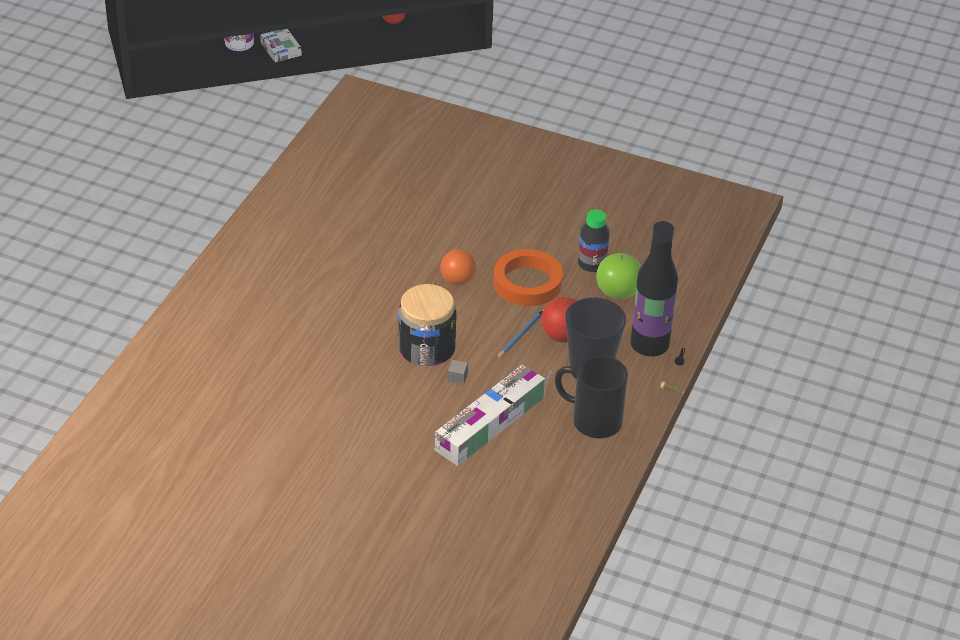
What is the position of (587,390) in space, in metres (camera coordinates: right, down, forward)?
(0.154, 0.101, 2.935)

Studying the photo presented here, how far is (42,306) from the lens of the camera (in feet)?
14.26

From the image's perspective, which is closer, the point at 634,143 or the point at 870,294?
the point at 870,294

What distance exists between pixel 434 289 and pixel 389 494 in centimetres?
34.4

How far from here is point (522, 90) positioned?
4956 millimetres

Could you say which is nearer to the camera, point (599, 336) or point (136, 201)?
point (599, 336)

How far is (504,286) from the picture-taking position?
10.473ft

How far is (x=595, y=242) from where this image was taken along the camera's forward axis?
10.555 ft

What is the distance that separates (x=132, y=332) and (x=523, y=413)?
4.934ft

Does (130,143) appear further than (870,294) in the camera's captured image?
Yes

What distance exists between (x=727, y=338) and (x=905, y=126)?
2.946ft

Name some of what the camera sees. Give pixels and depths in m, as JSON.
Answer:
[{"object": "block", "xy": [457, 372], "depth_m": 3.049}, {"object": "cup", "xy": [593, 329], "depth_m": 3.087}]

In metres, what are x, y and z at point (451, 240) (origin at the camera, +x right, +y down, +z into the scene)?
(-0.046, -0.128, 3.305)

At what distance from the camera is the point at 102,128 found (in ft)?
15.74

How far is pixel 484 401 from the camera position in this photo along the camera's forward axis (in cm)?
298.3

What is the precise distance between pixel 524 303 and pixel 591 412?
0.975 ft

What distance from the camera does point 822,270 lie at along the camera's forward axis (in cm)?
450.5

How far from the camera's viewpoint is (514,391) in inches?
118.09
